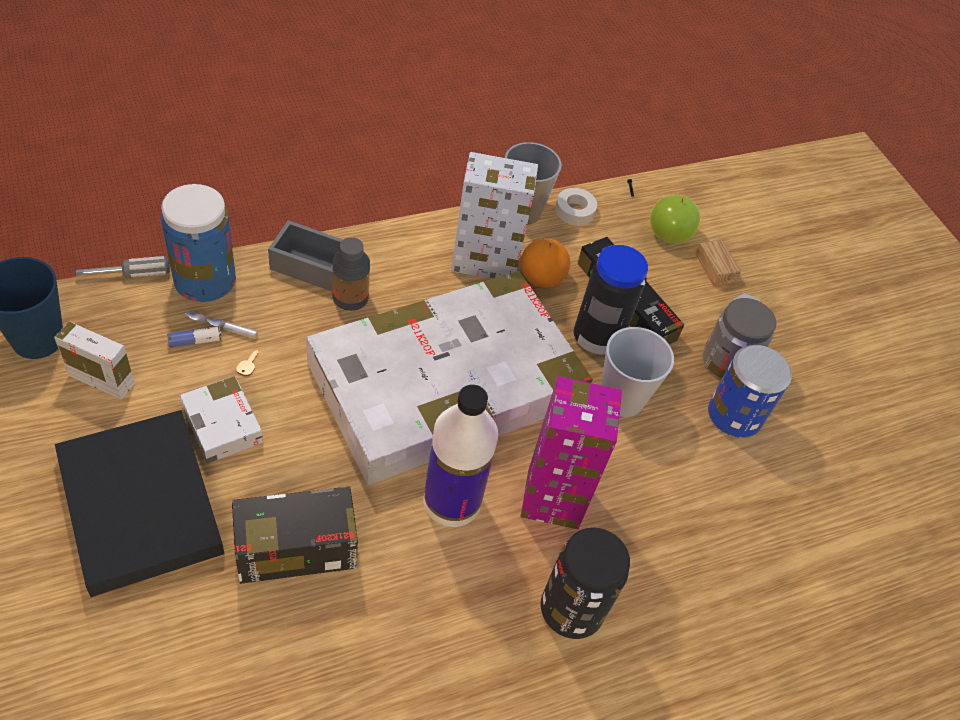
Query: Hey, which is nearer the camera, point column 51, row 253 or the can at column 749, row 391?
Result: It's the can at column 749, row 391.
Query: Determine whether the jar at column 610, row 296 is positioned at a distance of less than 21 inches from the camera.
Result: no
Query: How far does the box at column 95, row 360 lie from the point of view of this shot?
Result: 44.9 inches, roughly.
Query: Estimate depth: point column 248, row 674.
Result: The camera is 39.9 inches from point column 248, row 674.
